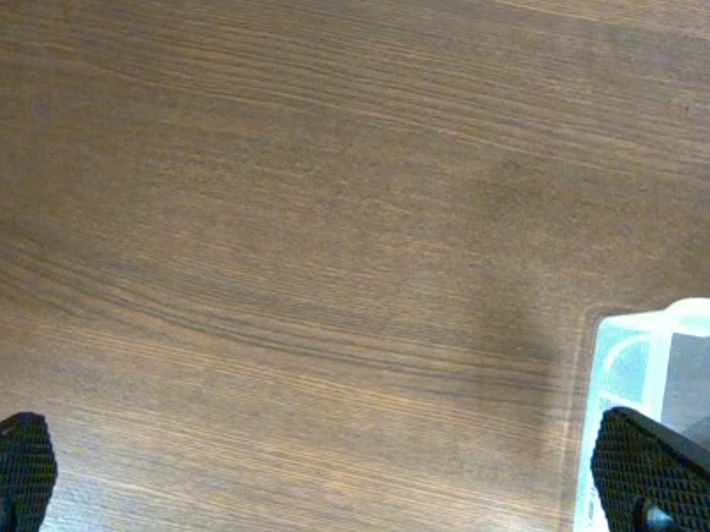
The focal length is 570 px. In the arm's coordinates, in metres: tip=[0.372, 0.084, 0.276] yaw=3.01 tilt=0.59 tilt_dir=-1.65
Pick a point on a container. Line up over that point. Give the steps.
Container: at (700, 362)
Going straight down, the gripper lands at: (341, 349)
Offset right in the picture ≈ 0.235 m
Offset up in the picture ≈ -0.006 m
Picture right, in the arm's axes = (cos(yaw), sin(yaw)) = (cos(3.01), sin(3.01)) = (-0.991, 0.131)
Picture up, in the arm's axes = (-sin(yaw), cos(yaw)) = (-0.131, -0.991)
Move = offset right × picture right + offset up × picture up = 0.235 × (-0.991, 0.131) + (-0.006) × (-0.131, -0.991) = (-0.232, 0.037) m
Goal = tip + move = (0.372, 0.084) + (-0.232, 0.037) = (0.140, 0.121) m
Distance to move = √((-0.232)² + 0.037²) = 0.235 m
Lined up before the move (within 0.02 m)? 0.235 ≥ 0.02, so no
